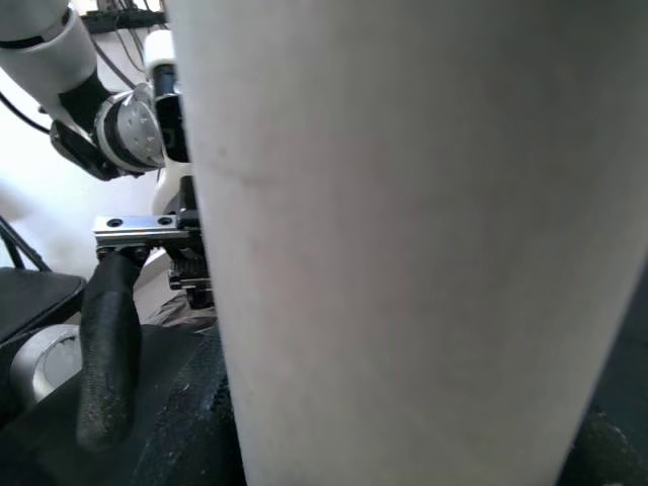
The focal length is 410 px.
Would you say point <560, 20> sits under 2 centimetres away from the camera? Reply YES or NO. NO
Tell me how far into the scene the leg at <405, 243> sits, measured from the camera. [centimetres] 4.8 centimetres
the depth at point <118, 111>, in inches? 12.4 inches
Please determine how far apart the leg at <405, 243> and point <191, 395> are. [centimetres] 4.3 centimetres
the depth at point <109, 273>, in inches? 6.6 inches
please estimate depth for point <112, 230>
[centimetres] 18.1 centimetres
